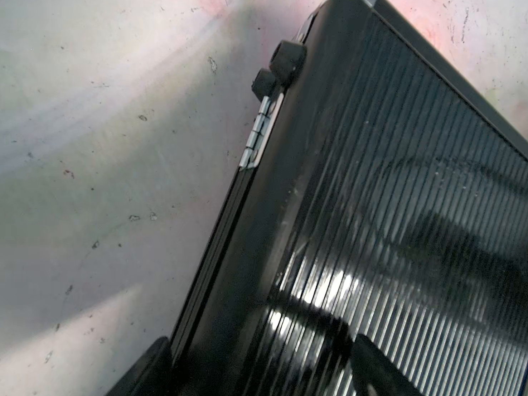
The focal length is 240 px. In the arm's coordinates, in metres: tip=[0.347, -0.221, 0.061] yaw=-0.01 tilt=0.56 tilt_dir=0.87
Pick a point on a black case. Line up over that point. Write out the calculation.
Black case: pixel (319, 289)
Where the gripper would land: (265, 329)
Offset right in the picture ≈ 0.016 m
Offset up in the picture ≈ 0.019 m
Picture right, in the arm's axes = (cos(yaw), sin(yaw)) = (cos(-0.01), sin(-0.01)) = (1.000, -0.010)
Picture up, in the arm's axes = (-sin(yaw), cos(yaw)) = (0.010, 1.000)
Move = offset right * picture right + offset up * picture up = 0.016 * (1.000, -0.010) + 0.019 * (0.010, 1.000) = (0.016, 0.019) m
Target = tip + move = (0.347, -0.221) + (0.016, 0.019) = (0.363, -0.202) m
Distance to move = sqrt(0.016^2 + 0.019^2) = 0.025 m
Lined up to begin with (within 0.02 m)? 0.025 >= 0.02, so no
